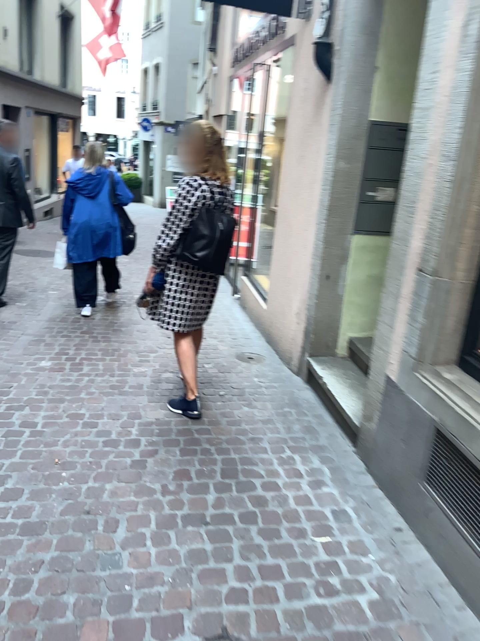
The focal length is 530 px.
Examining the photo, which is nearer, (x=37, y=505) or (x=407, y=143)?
(x=37, y=505)

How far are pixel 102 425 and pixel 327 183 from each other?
194cm

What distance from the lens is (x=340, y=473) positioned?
2.58 m

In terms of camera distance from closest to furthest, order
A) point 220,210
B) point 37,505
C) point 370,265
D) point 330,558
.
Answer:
point 330,558 < point 37,505 < point 220,210 < point 370,265

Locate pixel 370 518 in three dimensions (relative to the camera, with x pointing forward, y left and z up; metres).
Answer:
(2.24, -0.55, -0.86)

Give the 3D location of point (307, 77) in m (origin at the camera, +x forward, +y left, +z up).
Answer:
(3.87, -0.50, 1.71)

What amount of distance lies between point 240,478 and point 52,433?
1.03 metres

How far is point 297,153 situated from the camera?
4.07m

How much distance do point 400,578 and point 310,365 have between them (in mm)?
1768

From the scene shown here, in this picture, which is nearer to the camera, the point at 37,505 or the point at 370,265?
the point at 37,505

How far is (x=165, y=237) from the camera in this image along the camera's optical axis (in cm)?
288

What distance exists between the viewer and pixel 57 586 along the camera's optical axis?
5.79 feet

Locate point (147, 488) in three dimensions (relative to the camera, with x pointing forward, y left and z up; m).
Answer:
(2.35, 0.40, -0.77)

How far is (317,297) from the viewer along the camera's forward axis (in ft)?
11.5

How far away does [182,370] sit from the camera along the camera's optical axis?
10.1ft

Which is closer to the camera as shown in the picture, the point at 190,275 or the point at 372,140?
the point at 190,275

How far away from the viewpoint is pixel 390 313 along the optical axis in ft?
7.82

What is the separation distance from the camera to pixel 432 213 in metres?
2.07

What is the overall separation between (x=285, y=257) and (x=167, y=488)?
2.32 m

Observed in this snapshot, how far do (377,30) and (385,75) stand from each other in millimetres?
253

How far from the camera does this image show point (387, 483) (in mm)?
2398

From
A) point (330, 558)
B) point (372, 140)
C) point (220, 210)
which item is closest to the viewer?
point (330, 558)

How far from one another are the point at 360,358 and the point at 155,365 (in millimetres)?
1482
